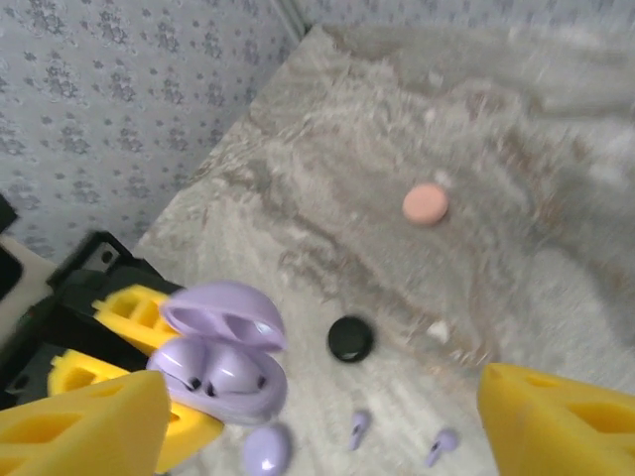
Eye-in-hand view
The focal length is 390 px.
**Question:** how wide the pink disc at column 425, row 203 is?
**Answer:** Approximately 4.9 cm.

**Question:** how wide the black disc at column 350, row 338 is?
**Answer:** Approximately 4.9 cm.

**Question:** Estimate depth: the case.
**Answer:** Approximately 12.3 cm.

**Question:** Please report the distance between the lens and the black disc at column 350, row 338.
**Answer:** Approximately 38.9 cm.

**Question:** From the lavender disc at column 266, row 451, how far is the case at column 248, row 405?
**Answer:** Approximately 30.3 cm.

